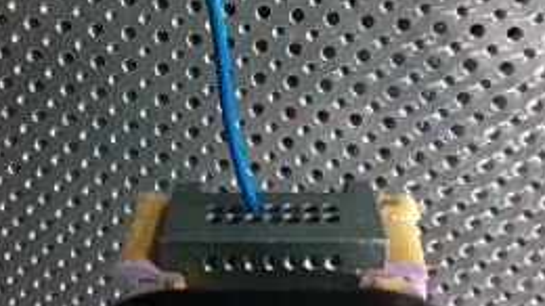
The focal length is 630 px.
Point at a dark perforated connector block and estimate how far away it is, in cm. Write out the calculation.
Location: (311, 239)
Edges: (160, 236), (384, 233)
Size in the image = √((384 − 160)² + (236 − 233)²) = 224 px
Real size ≈ 4.1 cm
Depth = focal length × real size ÷ size in the image = 630 × 4.1 ÷ 224 = 11.5 cm
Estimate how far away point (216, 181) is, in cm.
40.8
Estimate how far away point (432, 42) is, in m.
0.357
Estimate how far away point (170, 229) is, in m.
0.117
